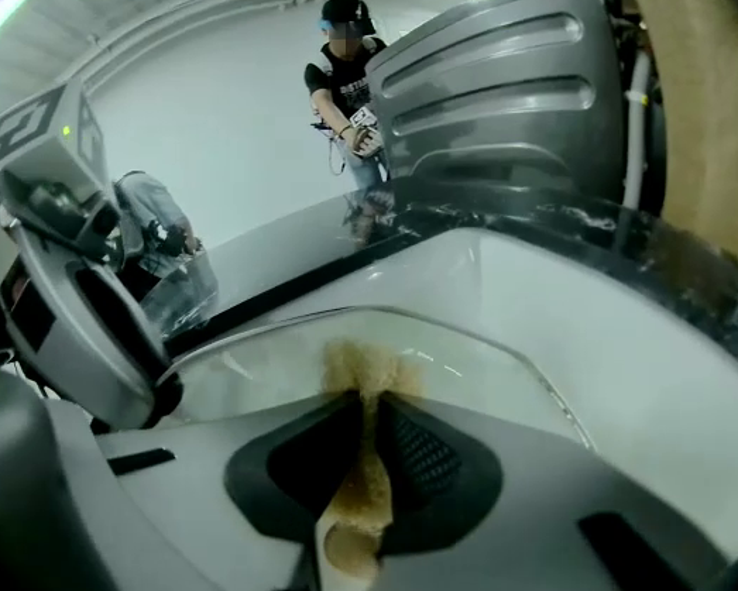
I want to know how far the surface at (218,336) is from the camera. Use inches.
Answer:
4.8
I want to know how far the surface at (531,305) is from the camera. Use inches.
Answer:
5.4
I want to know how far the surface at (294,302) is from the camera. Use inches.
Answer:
5.4
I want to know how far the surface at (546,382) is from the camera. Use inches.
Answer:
5.2
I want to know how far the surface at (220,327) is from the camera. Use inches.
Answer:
4.7
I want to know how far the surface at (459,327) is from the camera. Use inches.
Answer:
6.9
